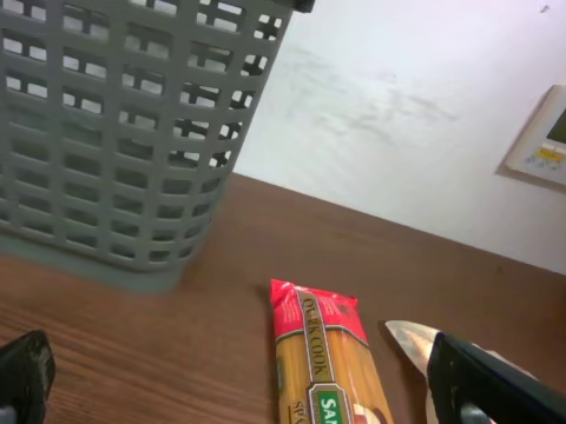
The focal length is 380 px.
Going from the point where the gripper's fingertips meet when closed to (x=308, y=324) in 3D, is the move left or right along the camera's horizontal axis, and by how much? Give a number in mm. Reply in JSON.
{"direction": "right", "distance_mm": 31}

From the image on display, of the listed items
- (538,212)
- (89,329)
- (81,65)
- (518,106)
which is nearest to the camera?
(81,65)

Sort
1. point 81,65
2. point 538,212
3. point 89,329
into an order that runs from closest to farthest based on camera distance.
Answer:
point 81,65 < point 89,329 < point 538,212

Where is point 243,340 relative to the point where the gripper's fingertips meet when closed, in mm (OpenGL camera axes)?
(-24, -76, -231)

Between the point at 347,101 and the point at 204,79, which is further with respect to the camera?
the point at 347,101

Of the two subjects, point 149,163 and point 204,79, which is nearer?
point 204,79

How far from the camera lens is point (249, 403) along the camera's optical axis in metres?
0.28

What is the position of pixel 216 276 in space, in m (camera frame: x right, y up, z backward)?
(-0.069, -0.066, -0.387)

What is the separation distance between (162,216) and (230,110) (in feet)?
0.32

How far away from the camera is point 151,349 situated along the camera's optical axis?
11.27 inches

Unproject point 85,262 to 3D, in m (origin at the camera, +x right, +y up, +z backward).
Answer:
(-0.167, -0.042, -0.308)

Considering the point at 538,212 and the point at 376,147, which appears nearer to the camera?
the point at 376,147

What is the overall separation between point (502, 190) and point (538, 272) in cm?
16.0

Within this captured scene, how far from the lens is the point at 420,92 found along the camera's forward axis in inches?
22.13

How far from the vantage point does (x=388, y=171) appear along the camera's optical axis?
62.1 centimetres

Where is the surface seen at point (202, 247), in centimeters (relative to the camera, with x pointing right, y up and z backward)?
(-9.1, -4.0, -42.0)

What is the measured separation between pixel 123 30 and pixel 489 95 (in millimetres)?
524

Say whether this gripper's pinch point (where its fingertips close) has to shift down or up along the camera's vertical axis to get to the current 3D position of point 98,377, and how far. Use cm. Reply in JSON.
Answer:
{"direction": "down", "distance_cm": 8.0}

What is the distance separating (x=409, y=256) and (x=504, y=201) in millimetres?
196

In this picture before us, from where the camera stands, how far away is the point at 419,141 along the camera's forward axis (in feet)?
1.96

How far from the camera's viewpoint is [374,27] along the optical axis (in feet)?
1.72

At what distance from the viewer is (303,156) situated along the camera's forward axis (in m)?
0.61

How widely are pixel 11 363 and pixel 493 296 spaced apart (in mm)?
590

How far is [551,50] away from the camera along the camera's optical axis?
0.53 m

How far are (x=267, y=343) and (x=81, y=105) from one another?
23.8cm

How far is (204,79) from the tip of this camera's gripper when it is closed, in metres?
0.17

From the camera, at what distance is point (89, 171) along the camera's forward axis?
0.842 feet
